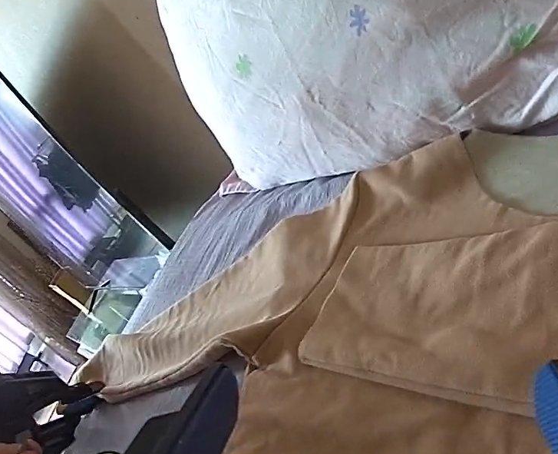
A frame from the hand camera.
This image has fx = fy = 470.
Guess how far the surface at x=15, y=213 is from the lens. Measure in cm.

About 272 cm.

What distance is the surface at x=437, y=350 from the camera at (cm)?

About 24 cm.

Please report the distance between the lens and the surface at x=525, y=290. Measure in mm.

About 222 mm.

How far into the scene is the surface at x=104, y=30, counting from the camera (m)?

About 0.77 m.

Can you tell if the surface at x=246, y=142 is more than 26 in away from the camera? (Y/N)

N.

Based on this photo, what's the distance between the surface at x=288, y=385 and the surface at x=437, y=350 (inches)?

About 4 in.

